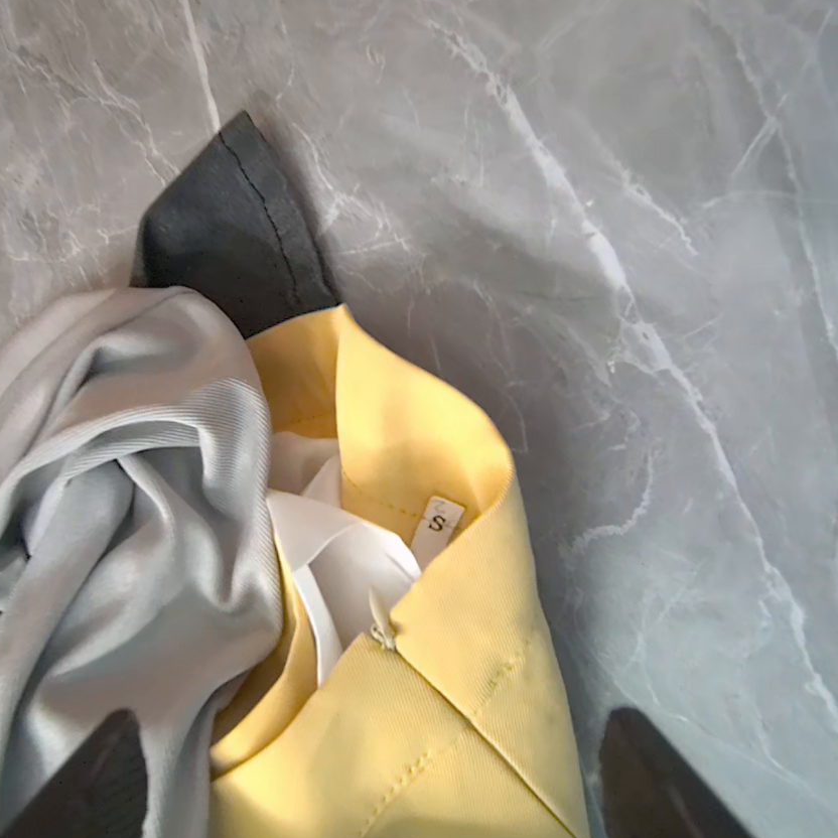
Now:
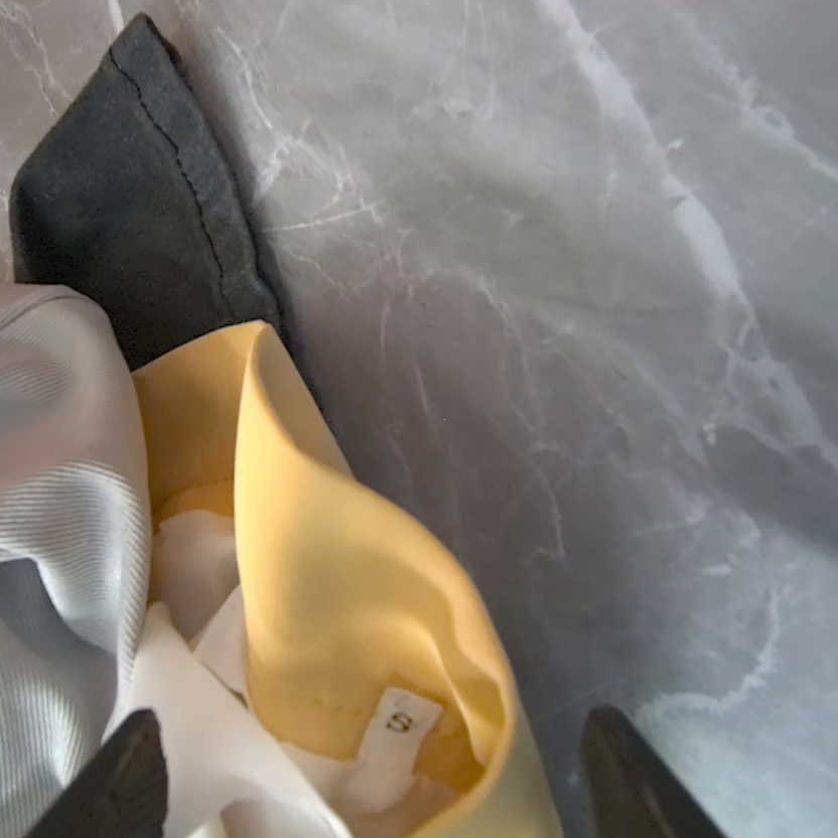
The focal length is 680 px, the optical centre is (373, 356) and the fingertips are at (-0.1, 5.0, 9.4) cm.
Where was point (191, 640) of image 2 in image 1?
[298, 492]
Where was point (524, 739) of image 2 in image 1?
[516, 493]
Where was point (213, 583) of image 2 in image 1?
[298, 472]
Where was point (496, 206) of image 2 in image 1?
[484, 239]
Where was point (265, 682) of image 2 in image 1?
[357, 493]
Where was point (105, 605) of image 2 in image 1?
[234, 480]
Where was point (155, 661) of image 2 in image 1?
[276, 501]
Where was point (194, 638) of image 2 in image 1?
[301, 490]
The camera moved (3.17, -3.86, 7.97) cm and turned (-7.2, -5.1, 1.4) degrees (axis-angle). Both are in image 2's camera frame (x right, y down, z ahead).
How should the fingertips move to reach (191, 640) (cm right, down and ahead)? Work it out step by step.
Match in image 1: (298, 492)
Lens distortion: small
Corrected for the turn = (298, 492) rotated by (7.2, 5.1, -1.4) degrees = (362, 405)
Shift in y = 405 - 640 = -235 px
Pixels from centre = 405 - 356 = 49 px
Depth = (focal length * move down - pixels from centre * move ahead) / shift = (680 * (-3.86) - 49 * 7.97) / (-235) = (-2624.8 - 390.53) / (-235) = -3015.33 / (-235) = 12.8 cm
Right of the camera ~ -3.4 cm
Down from the camera ~ 5.0 cm
From the fingertips = (right, down, depth) - fingertips = (-3.4, 5.0, 12.8) - (-0.1, 5.0, 9.4) = (-3.3, 0.0, 3.4) cm
Between the fingers? no
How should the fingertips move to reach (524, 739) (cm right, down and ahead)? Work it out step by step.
Match in image 1: (516, 493)
Lens distortion: small
Corrected for the turn = (516, 493) rotated by (7.2, 5.1, -1.4) degrees = (580, 404)
Shift in y = 404 - 739 = -335 px
Pixels from centre = 404 - 356 = 48 px
Depth = (focal length * move down - pixels from centre * move ahead) / shift = (680 * (-3.86) - 48 * 7.97) / (-335) = (-2624.8 - 382.56) / (-335) = -3007.36 / (-335) = 9.0 cm
Right of the camera ~ 2.0 cm
Down from the camera ~ 4.7 cm
From the fingertips = (right, down, depth) - fingertips = (2.0, 4.7, 9.0) - (-0.1, 5.0, 9.4) = (2.1, -0.3, -0.4) cm
Between the fingers? maybe
